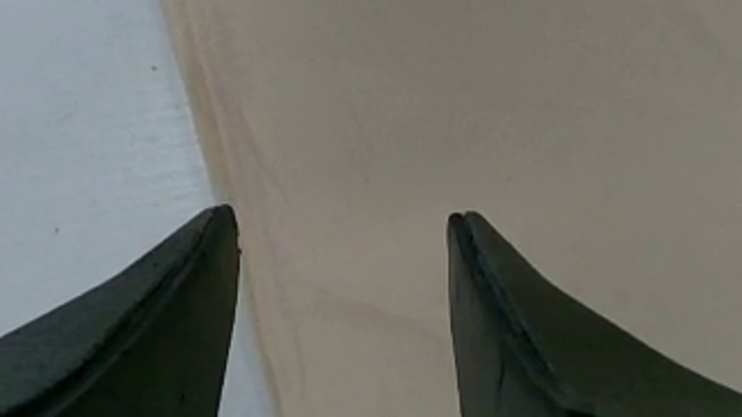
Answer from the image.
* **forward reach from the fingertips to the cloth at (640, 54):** 13.0 cm
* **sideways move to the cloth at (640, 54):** right: 9.4 cm
